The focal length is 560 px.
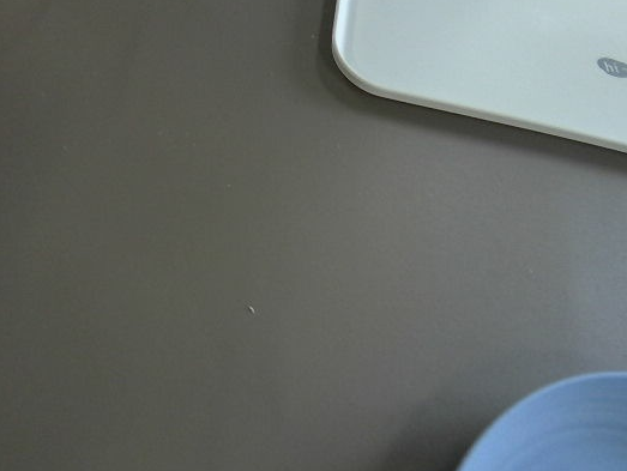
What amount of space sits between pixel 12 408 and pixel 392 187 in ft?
0.71

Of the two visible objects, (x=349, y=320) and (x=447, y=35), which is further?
(x=447, y=35)

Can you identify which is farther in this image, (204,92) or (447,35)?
(447,35)

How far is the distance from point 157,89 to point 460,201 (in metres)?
0.18

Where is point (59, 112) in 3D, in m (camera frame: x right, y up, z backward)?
(-0.135, 0.065, -0.292)

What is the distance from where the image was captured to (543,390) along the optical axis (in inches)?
9.78

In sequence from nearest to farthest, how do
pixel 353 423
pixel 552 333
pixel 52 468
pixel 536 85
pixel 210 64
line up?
pixel 52 468
pixel 353 423
pixel 552 333
pixel 210 64
pixel 536 85

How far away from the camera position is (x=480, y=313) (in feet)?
0.96

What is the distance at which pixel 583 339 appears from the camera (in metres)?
0.30

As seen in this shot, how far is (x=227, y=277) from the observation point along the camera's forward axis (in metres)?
0.27

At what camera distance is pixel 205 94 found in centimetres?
31.6

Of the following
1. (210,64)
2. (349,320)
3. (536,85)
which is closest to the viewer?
(349,320)

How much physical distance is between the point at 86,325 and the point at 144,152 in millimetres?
95

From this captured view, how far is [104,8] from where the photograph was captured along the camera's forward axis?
1.071 feet

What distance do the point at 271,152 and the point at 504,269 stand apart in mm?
143

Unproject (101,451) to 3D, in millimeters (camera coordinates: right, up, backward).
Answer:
(-88, -90, -230)

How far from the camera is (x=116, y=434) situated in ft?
0.77

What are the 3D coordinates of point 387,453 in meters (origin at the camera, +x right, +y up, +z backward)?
(0.034, -0.099, -0.254)

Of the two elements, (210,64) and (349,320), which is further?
(210,64)

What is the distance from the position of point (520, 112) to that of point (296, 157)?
151mm

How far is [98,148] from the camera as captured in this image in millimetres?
288

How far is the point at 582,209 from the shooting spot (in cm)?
33.7

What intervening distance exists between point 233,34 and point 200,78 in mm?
40
